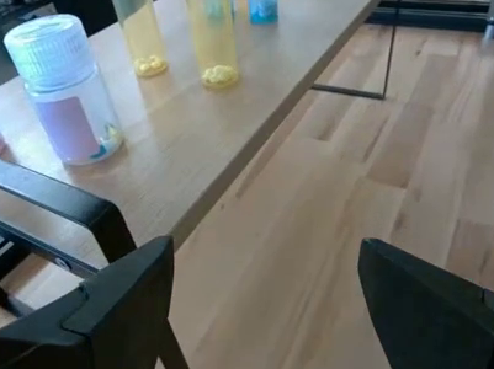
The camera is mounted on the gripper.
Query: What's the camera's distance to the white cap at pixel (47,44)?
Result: ~0.164 meters.
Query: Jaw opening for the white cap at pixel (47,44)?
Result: ~0.032 meters.
